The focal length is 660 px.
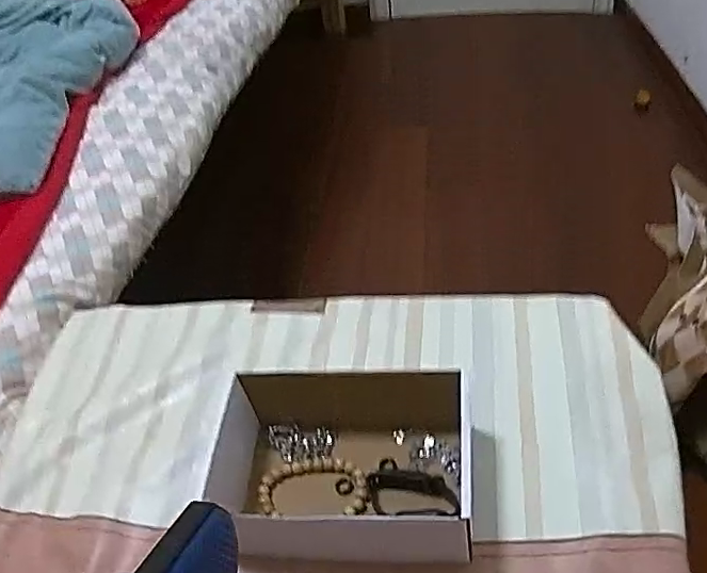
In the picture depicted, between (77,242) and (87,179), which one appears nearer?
(77,242)

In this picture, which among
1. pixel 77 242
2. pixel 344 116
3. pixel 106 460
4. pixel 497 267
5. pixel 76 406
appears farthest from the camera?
pixel 344 116

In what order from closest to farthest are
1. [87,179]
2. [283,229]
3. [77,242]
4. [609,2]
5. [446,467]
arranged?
1. [446,467]
2. [77,242]
3. [87,179]
4. [283,229]
5. [609,2]

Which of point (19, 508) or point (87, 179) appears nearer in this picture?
point (19, 508)

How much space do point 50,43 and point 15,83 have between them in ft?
0.510

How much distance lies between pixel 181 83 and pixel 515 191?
2.550ft

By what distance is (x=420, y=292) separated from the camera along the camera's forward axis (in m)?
1.243

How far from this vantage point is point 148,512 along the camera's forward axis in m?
0.478

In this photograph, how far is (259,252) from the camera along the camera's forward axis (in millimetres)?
1404

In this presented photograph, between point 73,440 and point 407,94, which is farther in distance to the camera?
point 407,94

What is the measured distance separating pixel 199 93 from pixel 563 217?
2.581ft

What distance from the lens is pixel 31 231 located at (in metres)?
0.732

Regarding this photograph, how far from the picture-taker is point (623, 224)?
4.276 ft

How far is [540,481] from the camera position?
444 millimetres

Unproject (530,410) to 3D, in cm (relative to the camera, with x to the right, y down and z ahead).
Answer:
(13.6, 9.7, 49.1)

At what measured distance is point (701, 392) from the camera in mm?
760

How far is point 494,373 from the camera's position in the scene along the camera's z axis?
523 mm

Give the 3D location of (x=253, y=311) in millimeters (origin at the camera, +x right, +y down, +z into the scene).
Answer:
(-96, 23, 623)

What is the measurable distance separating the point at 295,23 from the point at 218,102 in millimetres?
1467

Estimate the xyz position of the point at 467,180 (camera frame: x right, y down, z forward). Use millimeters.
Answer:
(258, -245, 1489)

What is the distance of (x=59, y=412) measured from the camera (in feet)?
1.855

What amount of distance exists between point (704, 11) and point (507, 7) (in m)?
0.991

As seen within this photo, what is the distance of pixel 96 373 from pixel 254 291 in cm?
72.4
